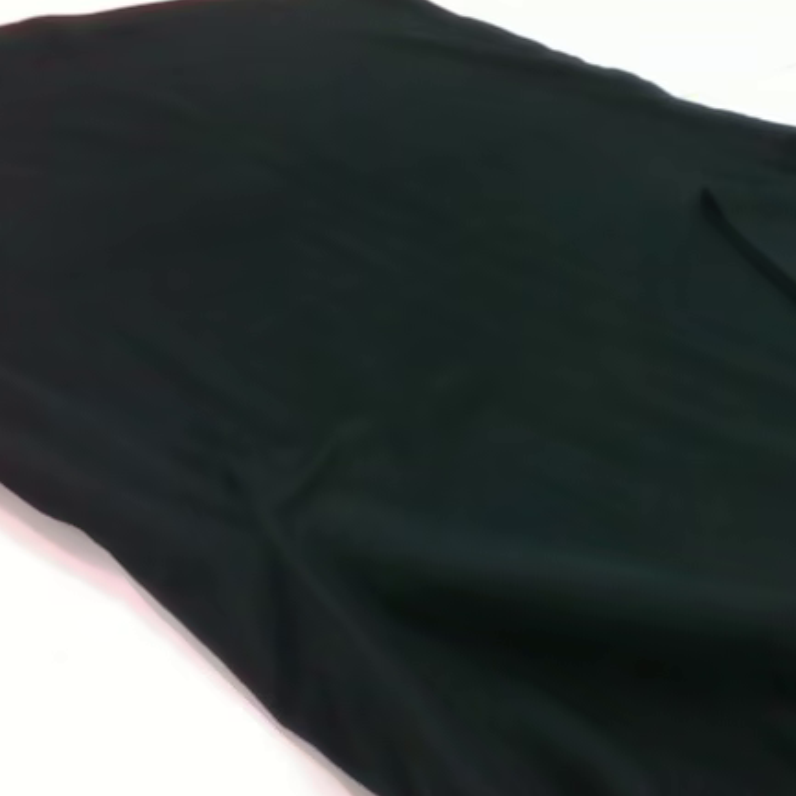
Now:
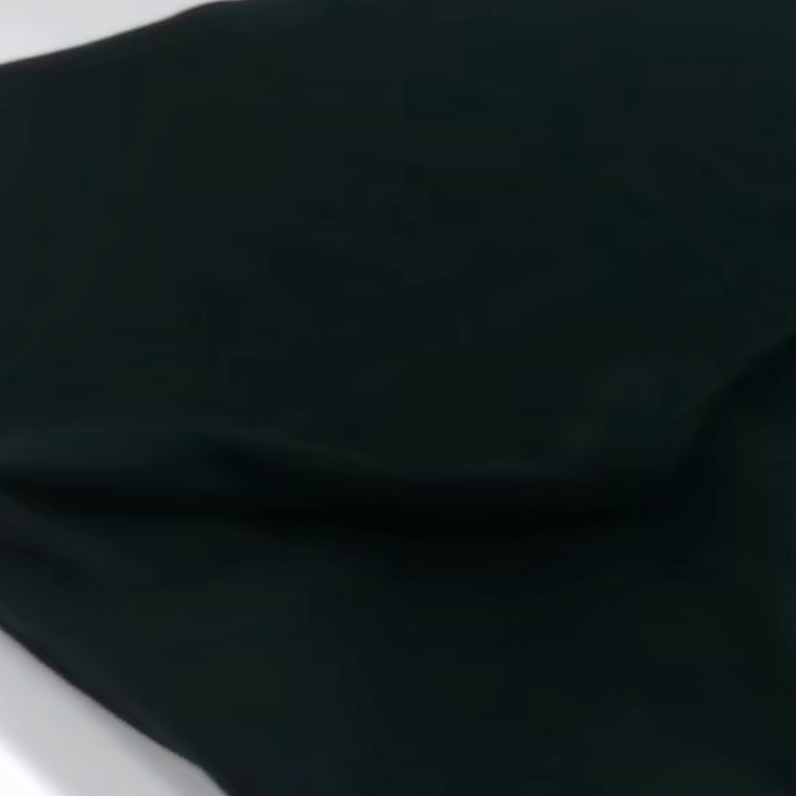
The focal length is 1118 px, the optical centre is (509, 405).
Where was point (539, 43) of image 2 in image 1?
[394, 108]
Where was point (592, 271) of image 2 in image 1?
[423, 252]
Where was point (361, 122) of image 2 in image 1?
[247, 152]
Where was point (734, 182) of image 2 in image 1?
[536, 203]
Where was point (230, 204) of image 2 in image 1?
[140, 201]
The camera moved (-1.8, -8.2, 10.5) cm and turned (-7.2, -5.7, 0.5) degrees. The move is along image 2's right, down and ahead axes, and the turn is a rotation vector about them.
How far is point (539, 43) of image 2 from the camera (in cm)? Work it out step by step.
Same point in image 1: (394, 108)
Lens distortion: small
Without the rotation = (394, 108) rotated by (7.2, 5.7, -0.5) degrees = (500, -46)
Disparity in y = -46 - 43 = -89 px
Pixels from centre = -46 - 405 = -451 px
Depth = (focal length * move down - pixels from centre * move ahead) / disparity = (1118 * (-8.2) - (-451) * 10.5) / (-89) = (-9167.6 - (-4735.5)) / (-89) = -4432.1 / (-89) = 49.8 cm
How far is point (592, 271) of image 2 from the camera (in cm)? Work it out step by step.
Same point in image 1: (423, 252)
Lens distortion: small
Without the rotation = (423, 252) rotated by (7.2, 5.7, -0.5) degrees = (532, 106)
Disparity in y = 106 - 271 = -165 px
Pixels from centre = 106 - 405 = -299 px
Depth = (focal length * move down - pixels from centre * move ahead) / disparity = (1118 * (-8.2) - (-299) * 10.5) / (-165) = (-9167.6 - (-3139.5)) / (-165) = -6028.1 / (-165) = 36.5 cm
